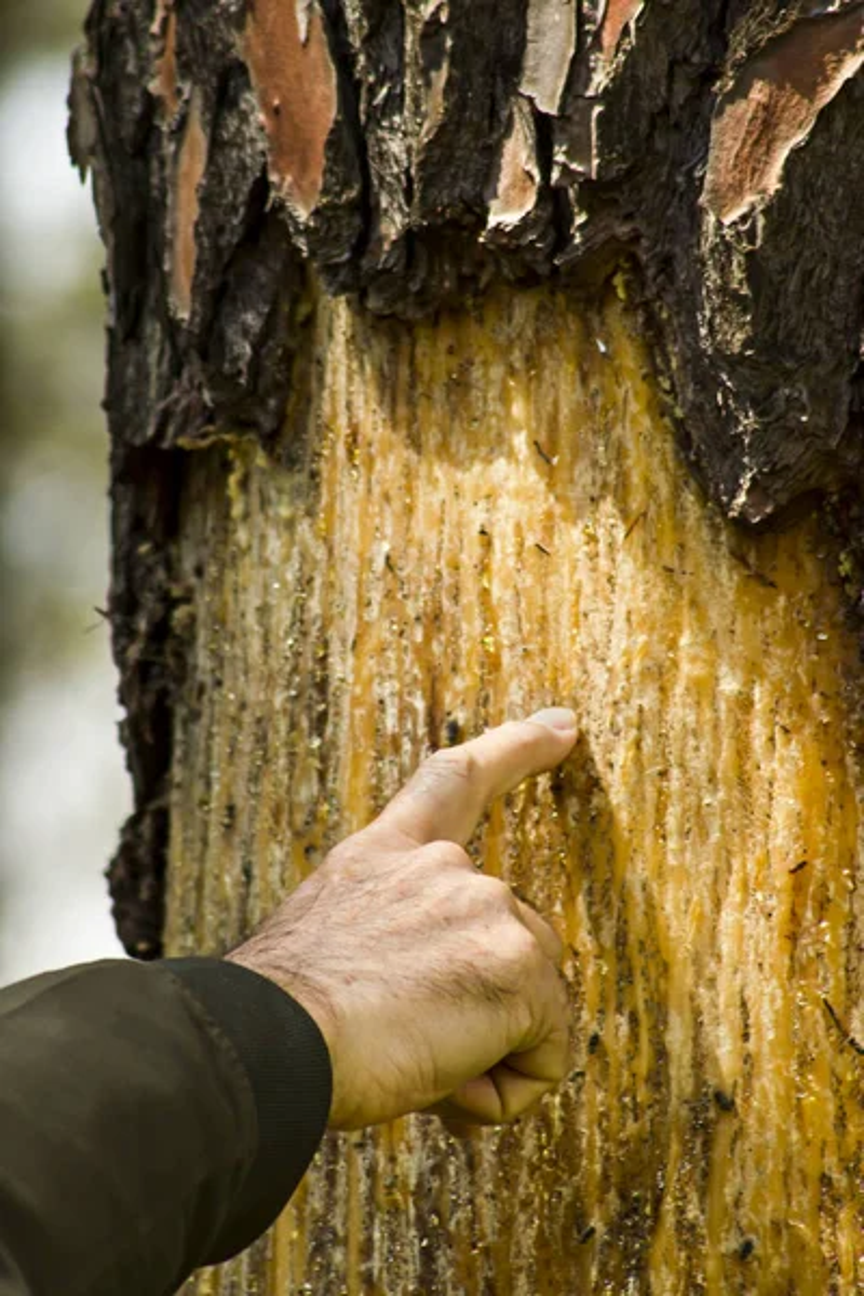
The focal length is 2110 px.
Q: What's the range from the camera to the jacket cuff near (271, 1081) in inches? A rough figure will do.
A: 28 in
